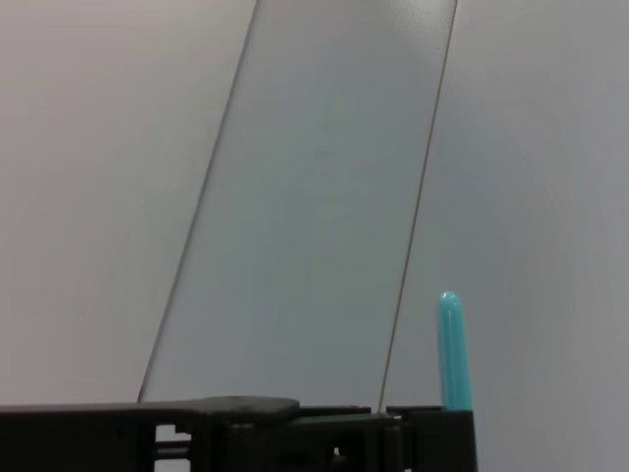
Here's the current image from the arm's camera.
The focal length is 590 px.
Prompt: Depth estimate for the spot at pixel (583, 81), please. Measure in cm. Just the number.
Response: 50

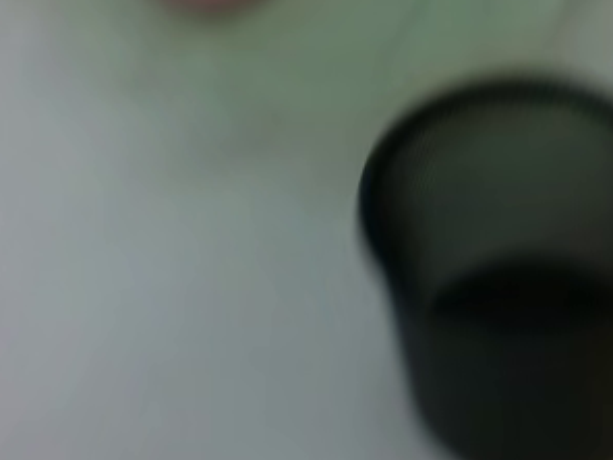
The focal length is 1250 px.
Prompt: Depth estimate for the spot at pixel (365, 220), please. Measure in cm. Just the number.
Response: 31

